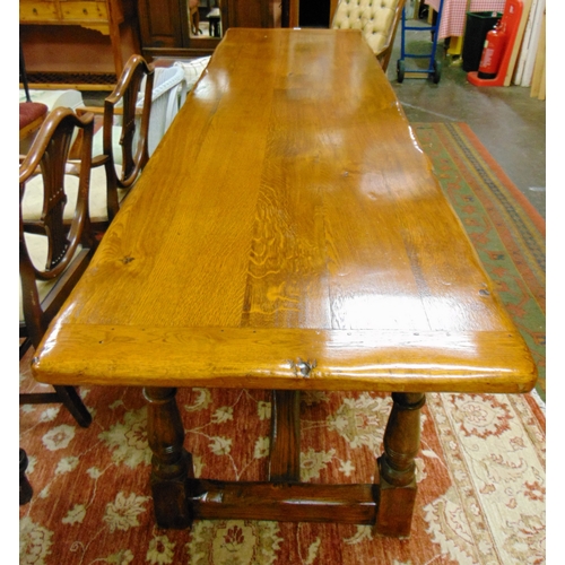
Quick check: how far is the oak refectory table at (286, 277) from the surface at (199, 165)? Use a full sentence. The Euclidean distance from the oak refectory table at (286, 277) to the surface at (199, 165) measures 0.75 meters.
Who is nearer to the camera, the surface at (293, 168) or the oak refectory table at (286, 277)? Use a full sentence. Between the surface at (293, 168) and the oak refectory table at (286, 277), the one more in the foreground is the oak refectory table at (286, 277).
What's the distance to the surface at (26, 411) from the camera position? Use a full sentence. The distance from the camera to the surface at (26, 411) is 3.34 meters.
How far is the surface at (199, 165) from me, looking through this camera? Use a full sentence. The estimated depth of the surface at (199, 165) from the camera is 2.91 meters.
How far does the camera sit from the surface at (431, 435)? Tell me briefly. The surface at (431, 435) is at a depth of 3.23 meters.
